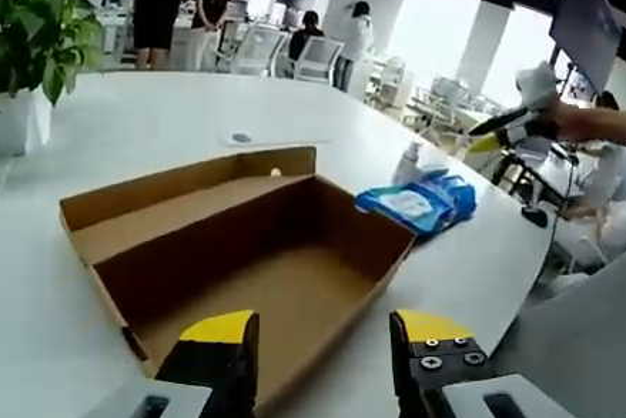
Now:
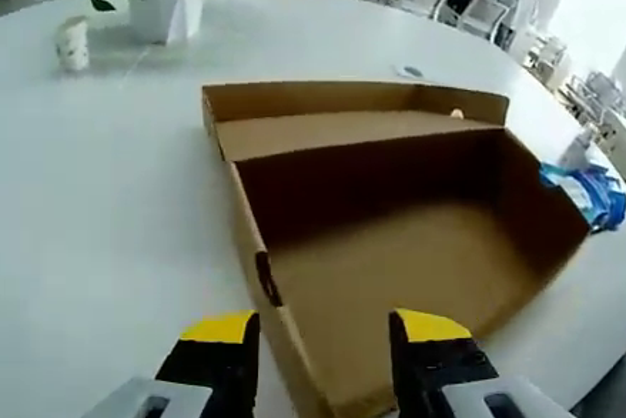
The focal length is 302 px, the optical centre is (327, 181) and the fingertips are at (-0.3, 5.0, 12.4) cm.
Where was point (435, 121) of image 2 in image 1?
[257, 185]
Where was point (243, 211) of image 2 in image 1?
[108, 304]
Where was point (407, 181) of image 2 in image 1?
[240, 243]
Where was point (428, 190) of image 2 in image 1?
[263, 244]
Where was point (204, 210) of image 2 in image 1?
[82, 307]
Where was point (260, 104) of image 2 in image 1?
[107, 207]
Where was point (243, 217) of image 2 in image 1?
[109, 309]
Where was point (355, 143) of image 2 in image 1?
[190, 224]
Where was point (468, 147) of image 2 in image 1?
[288, 200]
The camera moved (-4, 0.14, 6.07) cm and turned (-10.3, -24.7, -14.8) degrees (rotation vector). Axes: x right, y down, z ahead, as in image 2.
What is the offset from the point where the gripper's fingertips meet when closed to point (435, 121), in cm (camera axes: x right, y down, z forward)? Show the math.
In image 1: (257, 185)
Lens distortion: too large to triangulate
Depth by eye ≈ 30.1 cm
Right of the camera ≈ 11.5 cm
Down from the camera ≈ -6.2 cm
Offset = (right, down, depth) - fingertips = (11.5, -6.2, 30.1) - (-0.3, 5.0, 12.4) = (11.8, -11.2, 17.7) cm
Would the fingertips close on that exact spot? no
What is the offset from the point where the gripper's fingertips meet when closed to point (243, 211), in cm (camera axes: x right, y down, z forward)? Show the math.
In image 1: (108, 304)
Lens distortion: too large to triangulate
Depth by eye ≈ 15.4 cm
Right of the camera = (x - centre x) · depth / focal length = (243 - 327) · 15.4 / 302 = -4.3 cm
Down from the camera = (y - centre y) · depth / focal length = (211 - 181) · 15.4 / 302 = 1.5 cm
Offset = (right, down, depth) - fingertips = (-4.3, 1.5, 15.4) - (-0.3, 5.0, 12.4) = (-4.0, -3.5, 3.0) cm
Would the fingertips close on that exact spot? no
